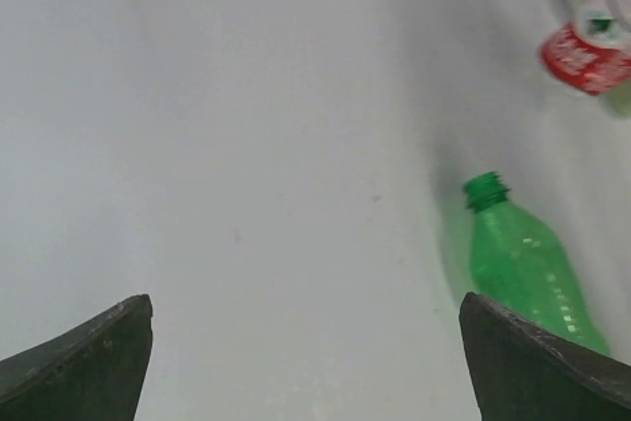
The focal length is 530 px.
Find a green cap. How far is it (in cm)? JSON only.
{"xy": [486, 189], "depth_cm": 36.0}
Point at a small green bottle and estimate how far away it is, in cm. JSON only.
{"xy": [518, 258], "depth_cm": 34.5}
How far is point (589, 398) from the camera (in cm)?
8.4
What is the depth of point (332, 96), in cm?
37.5
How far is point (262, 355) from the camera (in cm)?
30.5
